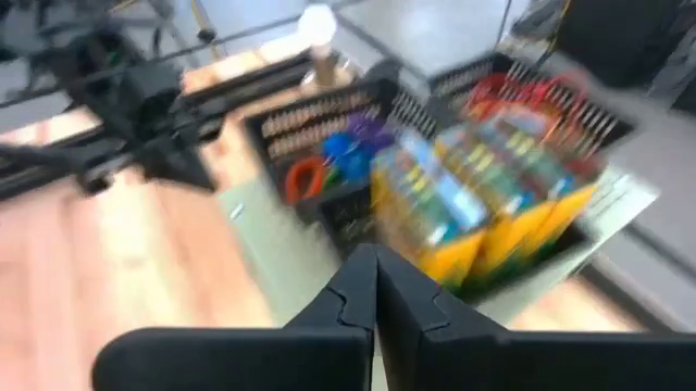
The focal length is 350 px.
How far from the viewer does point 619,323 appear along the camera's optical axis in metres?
0.382

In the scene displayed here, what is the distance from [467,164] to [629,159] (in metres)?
1.928

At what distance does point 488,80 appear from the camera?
0.369 meters

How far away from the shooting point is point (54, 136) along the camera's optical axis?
2.024 feet

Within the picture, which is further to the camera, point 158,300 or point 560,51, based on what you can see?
point 560,51

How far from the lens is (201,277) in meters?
0.440

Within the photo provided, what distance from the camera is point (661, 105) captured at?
73.83 inches

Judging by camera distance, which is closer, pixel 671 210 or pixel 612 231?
pixel 612 231

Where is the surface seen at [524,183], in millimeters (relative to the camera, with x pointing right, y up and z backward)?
(95, 8, -185)

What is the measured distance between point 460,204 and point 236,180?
1.408ft

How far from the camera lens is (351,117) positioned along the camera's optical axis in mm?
347

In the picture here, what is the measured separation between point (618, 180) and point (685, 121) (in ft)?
6.994

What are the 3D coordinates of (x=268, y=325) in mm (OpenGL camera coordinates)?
(-87, -144, -399)

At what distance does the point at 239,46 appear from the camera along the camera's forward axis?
8.463ft

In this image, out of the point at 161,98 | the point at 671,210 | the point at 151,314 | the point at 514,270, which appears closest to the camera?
the point at 514,270

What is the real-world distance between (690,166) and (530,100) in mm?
1876

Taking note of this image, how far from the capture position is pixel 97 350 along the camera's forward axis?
38.9cm
